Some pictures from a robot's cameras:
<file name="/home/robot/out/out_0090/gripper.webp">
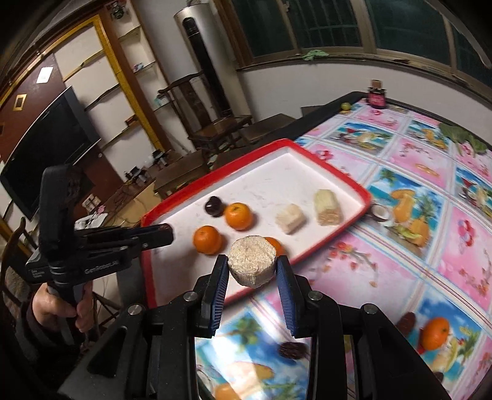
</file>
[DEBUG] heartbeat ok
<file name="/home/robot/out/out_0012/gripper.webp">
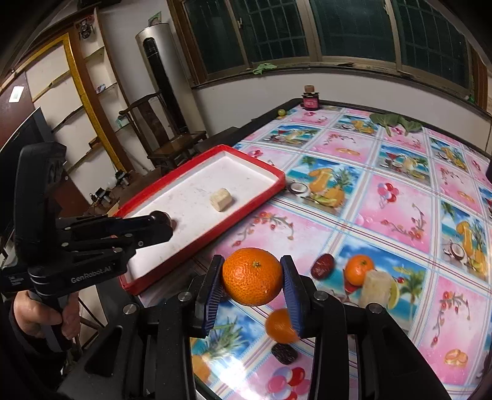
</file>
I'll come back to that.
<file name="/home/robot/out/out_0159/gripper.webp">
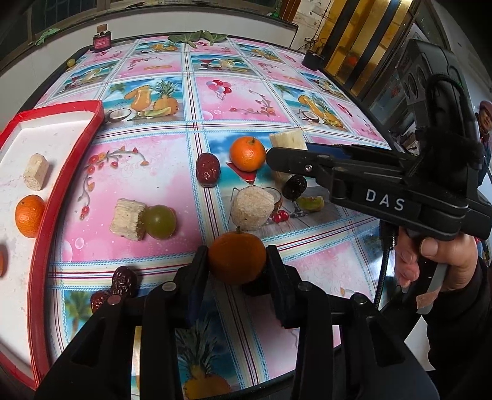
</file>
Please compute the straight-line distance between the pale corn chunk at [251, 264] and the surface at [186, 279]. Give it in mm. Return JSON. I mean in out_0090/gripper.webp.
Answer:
{"result_mm": 151}
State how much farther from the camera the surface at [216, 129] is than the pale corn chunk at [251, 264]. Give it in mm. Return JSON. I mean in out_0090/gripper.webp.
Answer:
{"result_mm": 1313}
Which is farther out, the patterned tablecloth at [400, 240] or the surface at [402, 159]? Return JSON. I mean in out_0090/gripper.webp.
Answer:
{"result": "surface at [402, 159]"}
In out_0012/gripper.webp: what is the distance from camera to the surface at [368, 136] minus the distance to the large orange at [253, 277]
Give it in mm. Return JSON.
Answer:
{"result_mm": 281}
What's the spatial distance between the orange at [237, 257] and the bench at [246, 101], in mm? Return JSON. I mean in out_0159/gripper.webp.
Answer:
{"result_mm": 231}
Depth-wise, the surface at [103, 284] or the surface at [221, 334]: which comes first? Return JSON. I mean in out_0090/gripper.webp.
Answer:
{"result": "surface at [221, 334]"}
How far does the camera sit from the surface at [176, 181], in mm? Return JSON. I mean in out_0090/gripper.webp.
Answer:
{"result_mm": 1093}
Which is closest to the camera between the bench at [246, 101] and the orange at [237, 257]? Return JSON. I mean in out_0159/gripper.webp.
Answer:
{"result": "orange"}
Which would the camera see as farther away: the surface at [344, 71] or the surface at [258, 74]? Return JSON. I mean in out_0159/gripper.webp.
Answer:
{"result": "surface at [344, 71]"}
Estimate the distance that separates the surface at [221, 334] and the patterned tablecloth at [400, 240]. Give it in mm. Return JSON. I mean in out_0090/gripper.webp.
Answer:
{"result_mm": 234}
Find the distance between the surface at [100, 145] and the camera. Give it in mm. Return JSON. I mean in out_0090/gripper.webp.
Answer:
{"result_mm": 1358}
